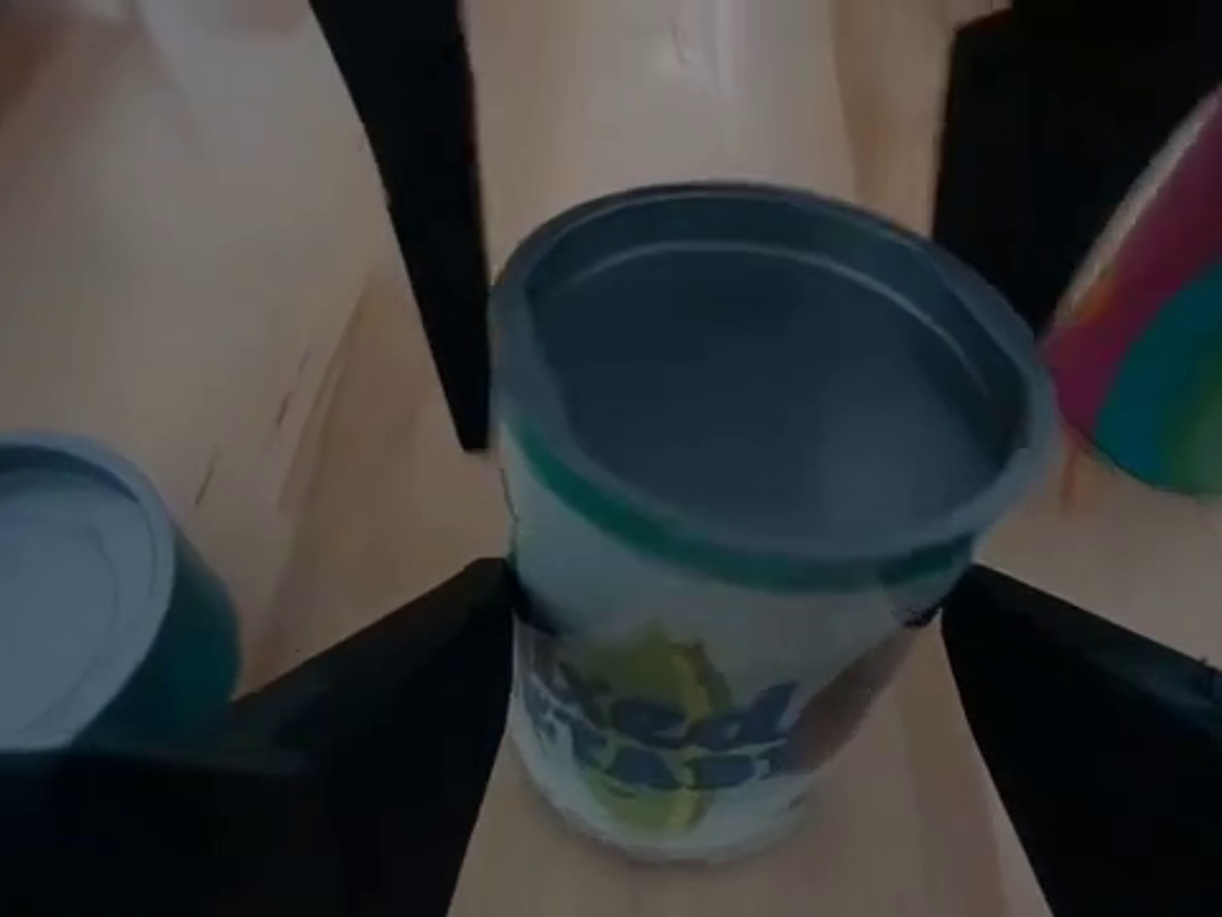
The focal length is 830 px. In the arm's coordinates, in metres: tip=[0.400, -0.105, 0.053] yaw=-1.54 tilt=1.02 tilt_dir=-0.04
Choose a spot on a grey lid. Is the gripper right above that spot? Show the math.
Grey lid: pixel (14, 543)
Going straight down, the gripper lands at: (695, 748)
Offset right in the image: about -0.113 m
Offset up in the image: about 0.016 m
Image right, in the arm's axes = (cos(yaw), sin(yaw)) = (cos(-1.54), sin(-1.54)) = (0.031, -1.000)
Image up, in the arm's axes = (-sin(yaw), cos(yaw)) = (1.000, 0.031)
Move = offset right * image right + offset up * image up = -0.113 * (0.031, -1.000) + 0.016 * (1.000, 0.031) = (0.012, 0.113) m
Target = tip + move = (0.400, -0.105) + (0.012, 0.113) = (0.412, 0.008) m
Distance to move = sqrt(0.012^2 + 0.113^2) = 0.114 m
Lined up (within 0.02 m)? 0.114 >= 0.02, so no
